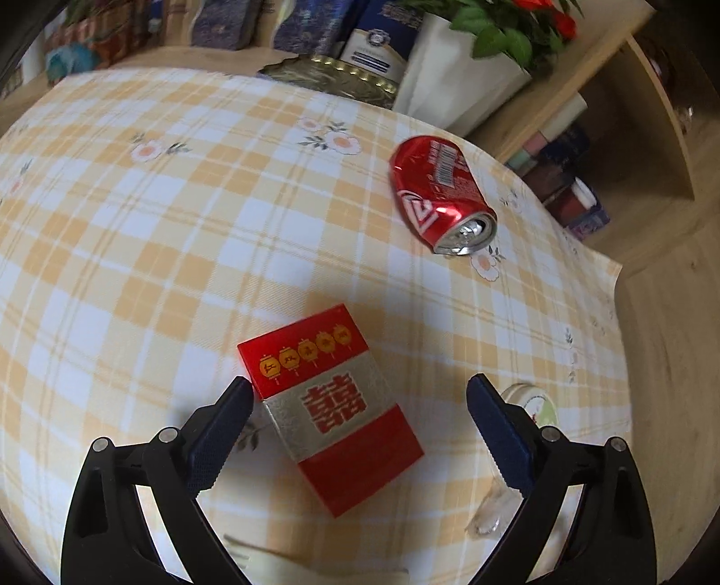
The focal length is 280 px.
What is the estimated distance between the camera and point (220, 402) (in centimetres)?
8.7

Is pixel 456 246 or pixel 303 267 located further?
pixel 456 246

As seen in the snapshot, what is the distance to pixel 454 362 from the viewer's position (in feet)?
0.588

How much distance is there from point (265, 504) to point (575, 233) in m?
0.759

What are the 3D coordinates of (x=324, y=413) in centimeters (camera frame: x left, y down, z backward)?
(1.4, 4.9, -11.0)

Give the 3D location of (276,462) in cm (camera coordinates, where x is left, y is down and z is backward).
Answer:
(4.0, 7.9, -11.3)

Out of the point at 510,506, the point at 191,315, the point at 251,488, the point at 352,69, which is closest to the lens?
the point at 251,488

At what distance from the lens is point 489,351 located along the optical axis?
197 mm

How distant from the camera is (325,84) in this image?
1.117 ft

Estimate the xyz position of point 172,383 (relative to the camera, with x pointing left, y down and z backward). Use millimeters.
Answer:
(90, 41, -108)

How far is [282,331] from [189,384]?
56 millimetres

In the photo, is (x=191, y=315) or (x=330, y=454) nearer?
(x=330, y=454)

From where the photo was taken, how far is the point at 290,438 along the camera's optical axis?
0.101 meters

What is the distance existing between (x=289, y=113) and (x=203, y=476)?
11.38 inches

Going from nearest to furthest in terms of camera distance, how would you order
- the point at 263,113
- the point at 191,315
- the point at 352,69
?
the point at 191,315 → the point at 263,113 → the point at 352,69

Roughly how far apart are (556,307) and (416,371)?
0.237 meters

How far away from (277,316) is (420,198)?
126 mm

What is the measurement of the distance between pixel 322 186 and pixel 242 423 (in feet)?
0.556

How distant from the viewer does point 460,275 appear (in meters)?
0.217

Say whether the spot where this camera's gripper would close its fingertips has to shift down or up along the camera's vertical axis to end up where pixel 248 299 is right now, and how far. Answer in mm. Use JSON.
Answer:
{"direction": "up", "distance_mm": 34}

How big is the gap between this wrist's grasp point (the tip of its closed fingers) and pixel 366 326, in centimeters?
3.8

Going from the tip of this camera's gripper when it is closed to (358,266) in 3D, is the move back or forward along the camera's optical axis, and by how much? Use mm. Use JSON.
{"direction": "forward", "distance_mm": 49}

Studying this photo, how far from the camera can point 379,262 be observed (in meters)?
0.188

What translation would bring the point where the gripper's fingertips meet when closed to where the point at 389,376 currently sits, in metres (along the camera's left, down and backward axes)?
(-0.019, 0.010, -0.026)

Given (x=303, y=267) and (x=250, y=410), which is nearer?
(x=250, y=410)

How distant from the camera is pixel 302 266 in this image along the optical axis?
0.534ft

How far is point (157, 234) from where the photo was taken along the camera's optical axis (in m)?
0.132
